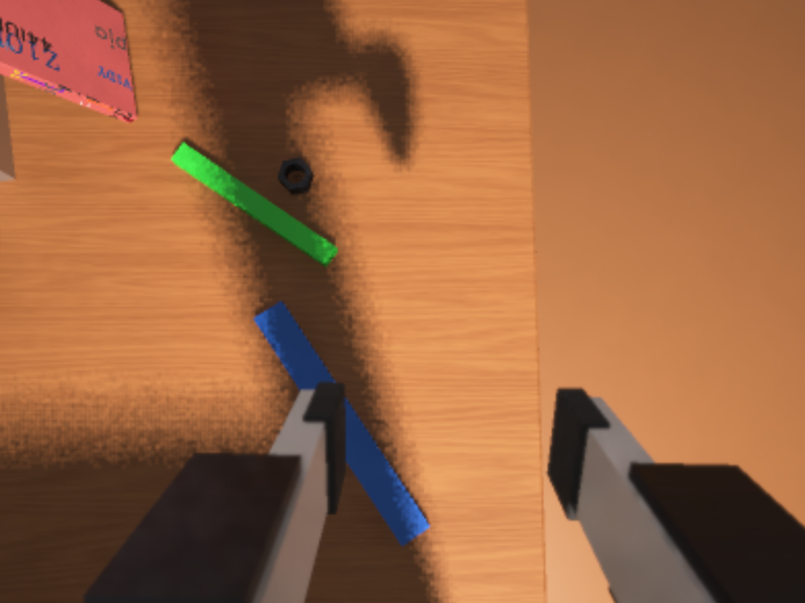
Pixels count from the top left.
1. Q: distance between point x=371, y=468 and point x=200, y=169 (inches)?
7.1
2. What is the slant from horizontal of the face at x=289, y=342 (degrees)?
1
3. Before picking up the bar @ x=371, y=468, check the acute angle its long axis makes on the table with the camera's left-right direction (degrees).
56
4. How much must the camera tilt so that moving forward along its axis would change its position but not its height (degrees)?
80
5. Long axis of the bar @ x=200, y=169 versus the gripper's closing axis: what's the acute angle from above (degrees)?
33
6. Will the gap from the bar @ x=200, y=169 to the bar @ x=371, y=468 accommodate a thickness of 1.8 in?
No
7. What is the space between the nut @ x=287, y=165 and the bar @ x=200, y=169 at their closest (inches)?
0.4
